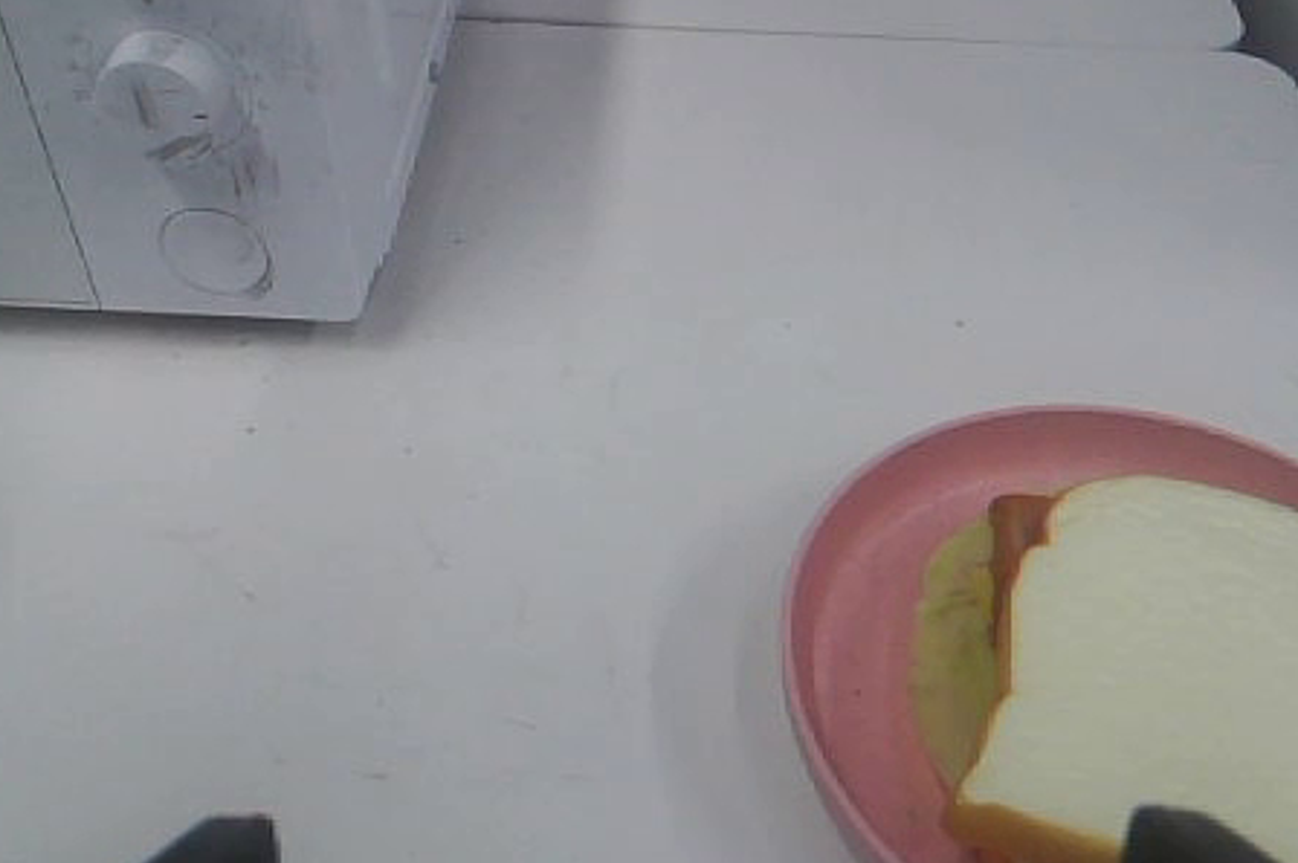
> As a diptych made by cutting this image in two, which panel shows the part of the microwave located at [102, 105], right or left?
Left.
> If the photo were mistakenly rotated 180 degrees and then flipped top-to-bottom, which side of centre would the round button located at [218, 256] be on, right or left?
Right.
